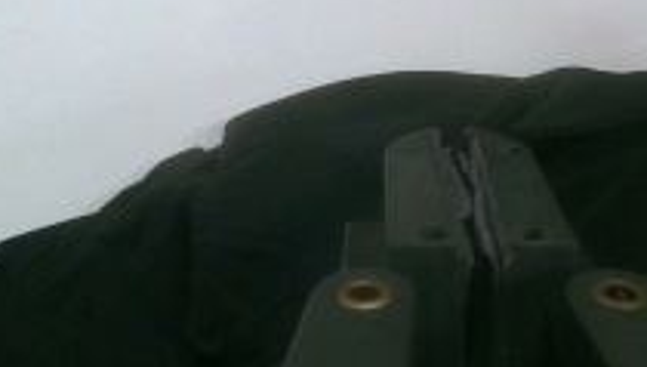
Estimate the true distance between point column 44, row 223 and the black cloth near column 121, row 303. (in inches)
~2.1 inches
Camera distance of the black cloth near column 121, row 303? (in inches)
~8.3 inches
How much distance separates the camera from point column 608, row 66? (in inches)
~15.6 inches
